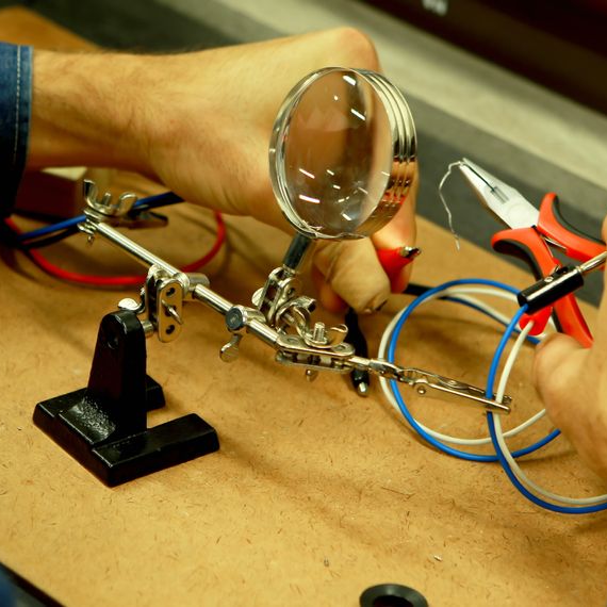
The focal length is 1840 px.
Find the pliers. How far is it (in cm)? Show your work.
Location: (539, 250)
Opposite edges: (465, 159), (592, 341)
Apparent size = sqrt((592 - 465)^2 + (341 - 159)^2) = 222 px
Real size ≈ 8.9 cm
Distance from the camera = focal length * real size / apparent size = 1840 * 8.9 / 222 = 73.8 cm
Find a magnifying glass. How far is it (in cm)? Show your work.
Location: (340, 156)
Opposite edges: (294, 268), (363, 70)
Apparent size = sqrt((363 - 294)^2 + (268 - 70)^2) = 210 px
Real size ≈ 8.1 cm
Distance from the camera = focal length * real size / apparent size = 1840 * 8.1 / 210 = 71.0 cm
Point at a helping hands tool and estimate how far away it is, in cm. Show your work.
Location: (321, 202)
Opposite edges: (82, 461), (410, 116)
Apparent size = sqrt((410 - 82)^2 + (461 - 116)^2) = 476 px
Real size ≈ 18.6 cm
Distance from the camera = focal length * real size / apparent size = 1840 * 18.6 / 476 = 71.9 cm
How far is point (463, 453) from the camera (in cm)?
74.9
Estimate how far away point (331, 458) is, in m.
0.741
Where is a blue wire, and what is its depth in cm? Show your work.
Location: (501, 450)
Opposite edges: (498, 341), (561, 513)
Apparent size = sqrt((561 - 498)^2 + (513 - 341)^2) = 183 px
Real size ≈ 7.6 cm
Distance from the camera = focal length * real size / apparent size = 1840 * 7.6 / 183 = 76.4 cm
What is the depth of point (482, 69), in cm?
105.0
